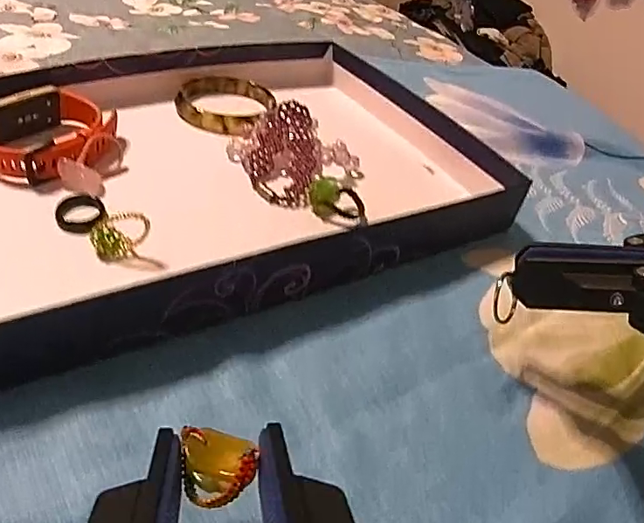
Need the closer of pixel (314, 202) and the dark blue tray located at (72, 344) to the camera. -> The dark blue tray located at (72, 344).
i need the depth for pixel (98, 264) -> Approx. 199 mm.
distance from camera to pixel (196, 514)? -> Approx. 137 mm.
